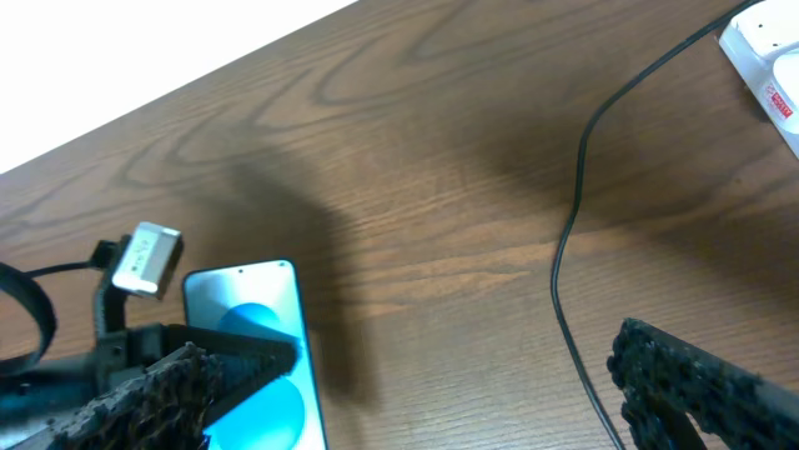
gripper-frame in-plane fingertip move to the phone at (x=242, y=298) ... 11 cm left, 9 cm down
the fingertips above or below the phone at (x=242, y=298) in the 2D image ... below
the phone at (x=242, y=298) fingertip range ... 21 cm
